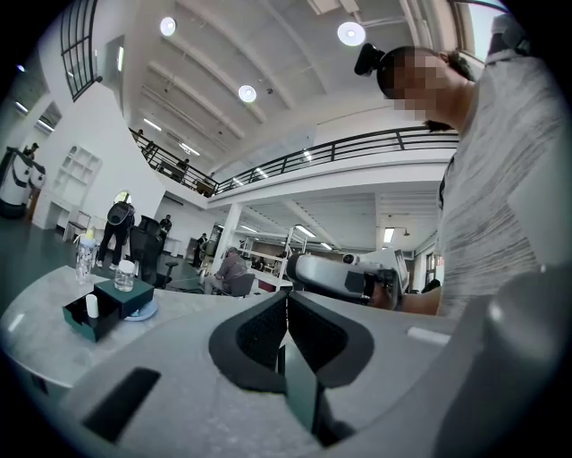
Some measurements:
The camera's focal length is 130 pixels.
- Is the spot at pixel 344,224 farther from the camera than the spot at pixel 316,248, or is it the other way around?
- The spot at pixel 316,248
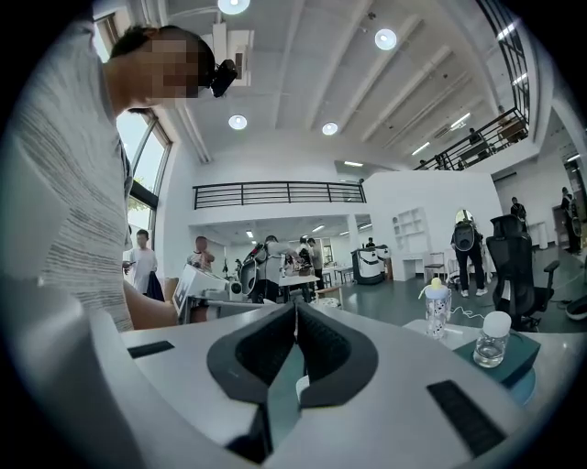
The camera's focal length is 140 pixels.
- Is the spot at pixel 258,108 farther from the camera than the spot at pixel 300,140, or is it the other way around?
- The spot at pixel 300,140
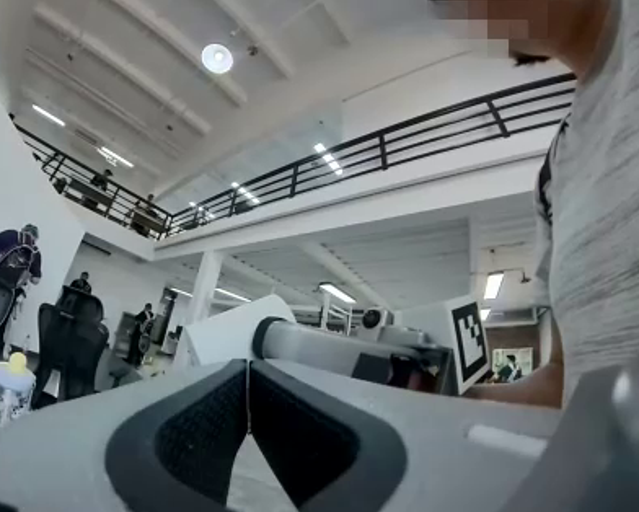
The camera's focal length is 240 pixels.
- Is the spot at pixel 75,325 farther from the camera than the spot at pixel 312,167, or is it the other way around?
- The spot at pixel 312,167
